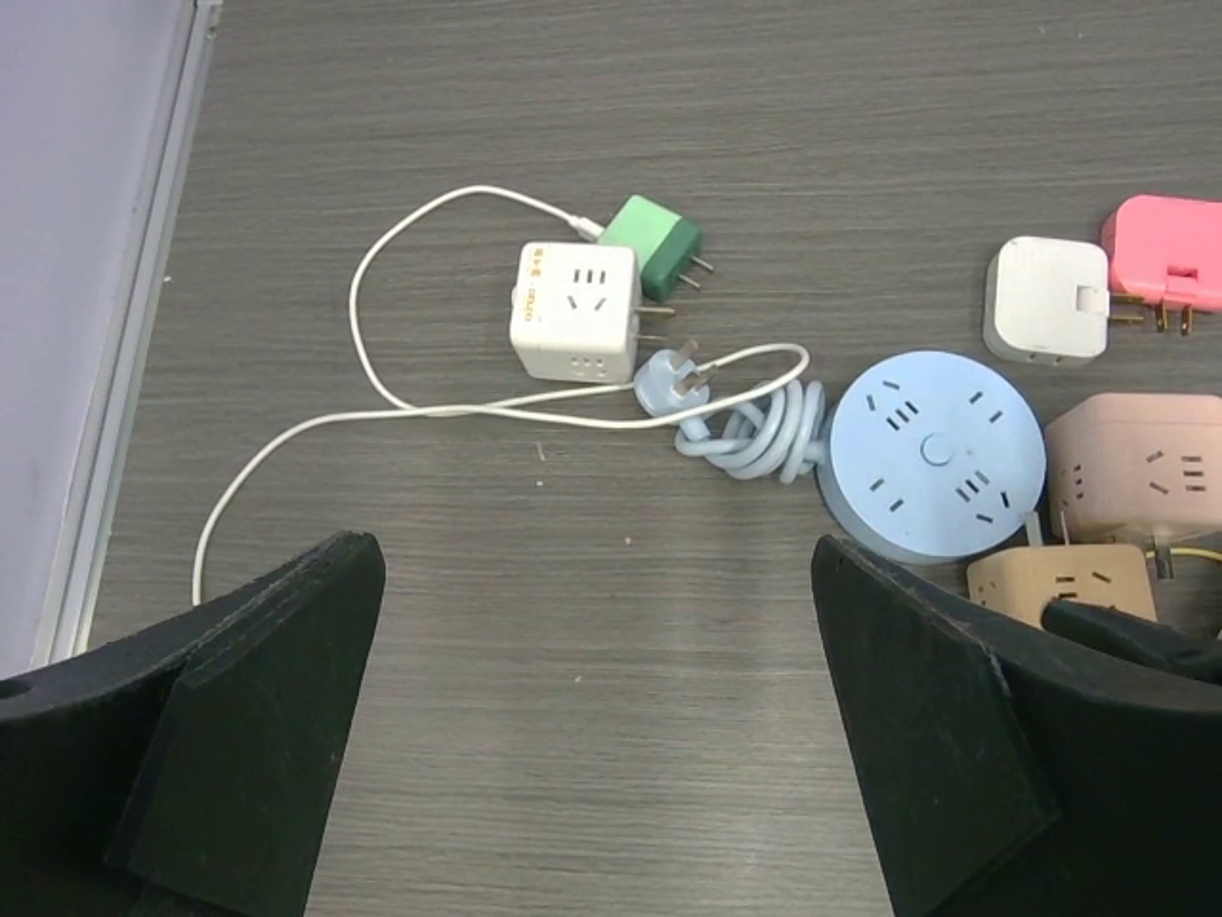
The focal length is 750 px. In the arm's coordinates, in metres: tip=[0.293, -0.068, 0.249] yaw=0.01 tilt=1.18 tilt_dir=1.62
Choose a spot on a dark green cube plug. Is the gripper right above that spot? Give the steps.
Dark green cube plug: at (663, 239)
Going straight down, the gripper lands at: (646, 640)
Gap right in the picture ≈ 0.015 m
Gap up in the picture ≈ 0.203 m
Picture right, in the arm's axes = (cos(yaw), sin(yaw)) = (cos(0.01), sin(0.01)) = (1.000, 0.010)
Picture up, in the arm's axes = (-sin(yaw), cos(yaw)) = (-0.010, 1.000)
Move = gap right · picture right + gap up · picture up = 0.015 · (1.000, 0.010) + 0.203 · (-0.010, 1.000) = (0.013, 0.203) m
New position = tip + move = (0.293, -0.068) + (0.013, 0.203) = (0.306, 0.135) m
Length of the move = √(0.013² + 0.203²) = 0.203 m
Lined up (within 0.02 m)? 0.203 ≥ 0.02, so no
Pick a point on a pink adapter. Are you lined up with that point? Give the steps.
Pink adapter: at (1159, 243)
Going straight down, the gripper lands at: (646, 640)
Gap right in the picture ≈ 0.268 m
Gap up in the picture ≈ 0.191 m
Picture right, in the arm's axes = (cos(yaw), sin(yaw)) = (cos(0.01), sin(0.01)) = (1.000, 0.010)
Picture up, in the arm's axes = (-sin(yaw), cos(yaw)) = (-0.010, 1.000)
Move = gap right · picture right + gap up · picture up = 0.268 · (1.000, 0.010) + 0.191 · (-0.010, 1.000) = (0.266, 0.194) m
New position = tip + move = (0.293, -0.068) + (0.266, 0.194) = (0.559, 0.126) m
Length of the move = √(0.266² + 0.194²) = 0.329 m
Lined up (within 0.02 m)? 0.329 ≥ 0.02, so no
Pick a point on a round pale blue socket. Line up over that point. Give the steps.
Round pale blue socket: at (930, 472)
Going straight down, the gripper lands at: (646, 640)
Gap right in the picture ≈ 0.136 m
Gap up in the picture ≈ 0.072 m
Picture right, in the arm's axes = (cos(yaw), sin(yaw)) = (cos(0.01), sin(0.01)) = (1.000, 0.010)
Picture up, in the arm's axes = (-sin(yaw), cos(yaw)) = (-0.010, 1.000)
Move = gap right · picture right + gap up · picture up = 0.136 · (1.000, 0.010) + 0.072 · (-0.010, 1.000) = (0.135, 0.073) m
New position = tip + move = (0.293, -0.068) + (0.135, 0.073) = (0.428, 0.005) m
Length of the move = √(0.135² + 0.073²) = 0.153 m
Already lined up (within 0.02 m)? 0.153 ≥ 0.02, so no
